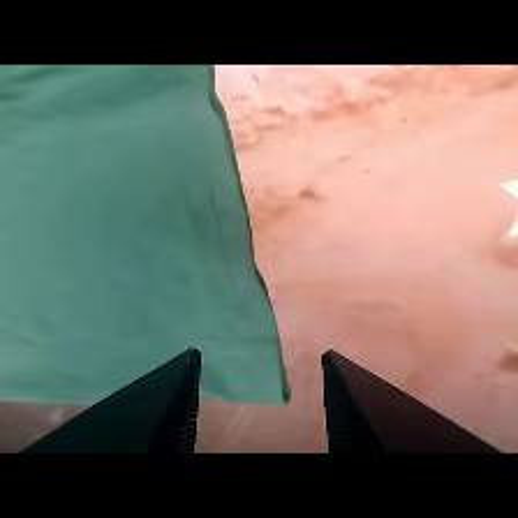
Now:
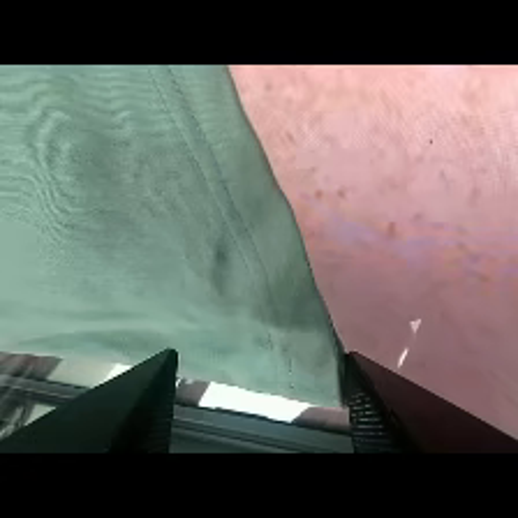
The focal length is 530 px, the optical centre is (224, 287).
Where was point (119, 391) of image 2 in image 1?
on the gripper
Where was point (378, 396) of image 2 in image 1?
on the gripper
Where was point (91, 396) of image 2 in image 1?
on the gripper
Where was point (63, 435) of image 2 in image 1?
on the gripper
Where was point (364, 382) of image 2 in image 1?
on the gripper
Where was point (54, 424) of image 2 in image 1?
on the gripper
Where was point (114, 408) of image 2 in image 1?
on the gripper
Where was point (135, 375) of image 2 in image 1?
on the gripper
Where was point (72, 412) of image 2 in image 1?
on the gripper
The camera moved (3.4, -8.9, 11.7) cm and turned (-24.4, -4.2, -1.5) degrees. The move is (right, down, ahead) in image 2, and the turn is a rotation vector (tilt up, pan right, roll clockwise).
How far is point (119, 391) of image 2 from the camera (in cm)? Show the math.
In image 1: it moves with the camera, so can't triangulate
Estimated depth ≈ 12.8 cm
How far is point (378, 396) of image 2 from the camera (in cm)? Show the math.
In image 1: it moves with the camera, so can't triangulate
Estimated depth ≈ 13.2 cm
